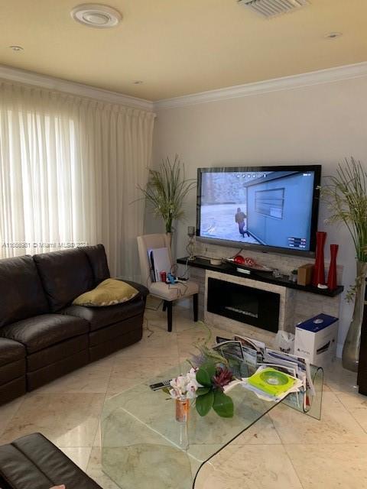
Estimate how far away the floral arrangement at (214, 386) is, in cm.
200.8
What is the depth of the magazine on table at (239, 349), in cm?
262.7
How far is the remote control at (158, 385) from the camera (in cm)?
238.9
